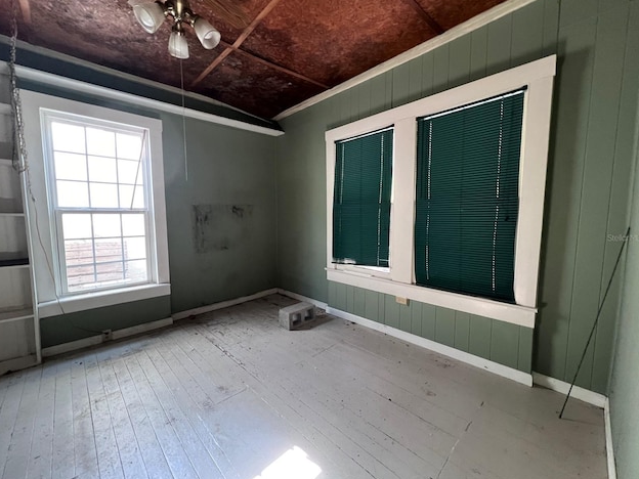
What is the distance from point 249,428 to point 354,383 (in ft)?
2.85

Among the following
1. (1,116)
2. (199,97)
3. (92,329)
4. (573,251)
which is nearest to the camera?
(573,251)

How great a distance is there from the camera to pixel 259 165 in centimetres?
419

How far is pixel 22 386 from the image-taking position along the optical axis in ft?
6.81

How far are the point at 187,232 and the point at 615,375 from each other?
415cm

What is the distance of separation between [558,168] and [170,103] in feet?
12.8

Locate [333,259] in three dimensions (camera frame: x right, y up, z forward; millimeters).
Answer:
(187, -269, 3525)

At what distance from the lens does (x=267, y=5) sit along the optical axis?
2.00 m

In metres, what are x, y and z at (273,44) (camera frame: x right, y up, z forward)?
(-0.44, 1.88, 2.48)

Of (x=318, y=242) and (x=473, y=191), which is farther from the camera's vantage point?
(x=318, y=242)

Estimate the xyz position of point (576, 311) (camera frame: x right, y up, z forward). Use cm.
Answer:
(187, -53, 191)

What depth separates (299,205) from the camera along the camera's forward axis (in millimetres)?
4033

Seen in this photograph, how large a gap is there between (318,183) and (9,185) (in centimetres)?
311

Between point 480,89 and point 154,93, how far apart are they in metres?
3.46

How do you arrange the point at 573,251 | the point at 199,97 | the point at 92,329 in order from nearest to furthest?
1. the point at 573,251
2. the point at 92,329
3. the point at 199,97

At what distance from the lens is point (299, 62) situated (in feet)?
9.15

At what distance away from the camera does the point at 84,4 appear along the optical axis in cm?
201

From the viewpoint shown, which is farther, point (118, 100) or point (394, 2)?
point (118, 100)

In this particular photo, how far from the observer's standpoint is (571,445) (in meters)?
1.54

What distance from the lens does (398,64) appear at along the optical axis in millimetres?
2705

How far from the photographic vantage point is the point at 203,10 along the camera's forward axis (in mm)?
2080

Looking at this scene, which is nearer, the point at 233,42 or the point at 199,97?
the point at 233,42

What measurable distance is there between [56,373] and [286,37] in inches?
143
